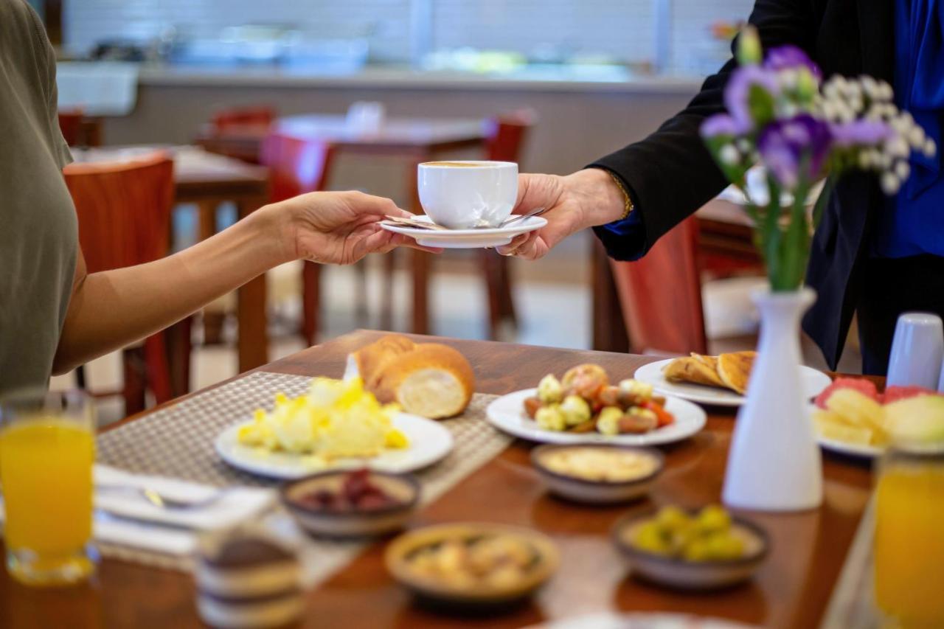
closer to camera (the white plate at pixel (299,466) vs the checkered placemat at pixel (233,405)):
The white plate
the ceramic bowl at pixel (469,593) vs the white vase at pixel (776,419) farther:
The white vase
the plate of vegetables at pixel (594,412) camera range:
5.2 ft
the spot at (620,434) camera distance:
5.1 ft
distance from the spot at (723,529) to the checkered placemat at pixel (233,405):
1.9 ft
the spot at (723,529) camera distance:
4.2 ft
